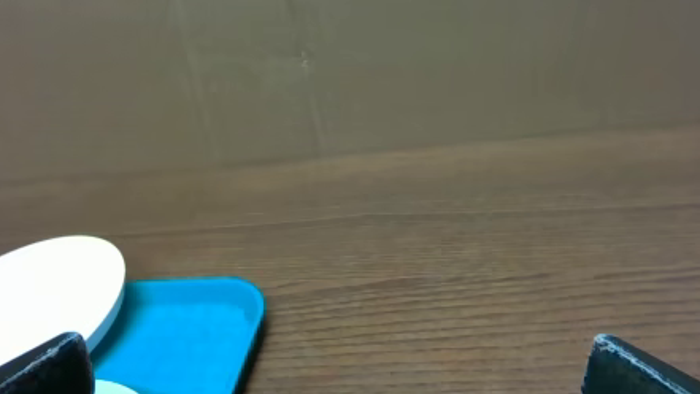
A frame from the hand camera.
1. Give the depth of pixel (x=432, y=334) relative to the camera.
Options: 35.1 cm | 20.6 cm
35.1 cm
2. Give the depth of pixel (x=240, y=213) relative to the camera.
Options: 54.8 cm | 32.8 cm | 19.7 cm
54.8 cm
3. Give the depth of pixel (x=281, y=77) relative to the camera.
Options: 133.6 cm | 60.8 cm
60.8 cm
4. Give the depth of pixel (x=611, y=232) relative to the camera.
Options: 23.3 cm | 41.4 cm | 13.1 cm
41.4 cm
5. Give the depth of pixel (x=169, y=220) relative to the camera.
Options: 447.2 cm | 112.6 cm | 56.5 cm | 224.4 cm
56.5 cm
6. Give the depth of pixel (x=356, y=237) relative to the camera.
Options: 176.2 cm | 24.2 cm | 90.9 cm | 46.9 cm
46.9 cm
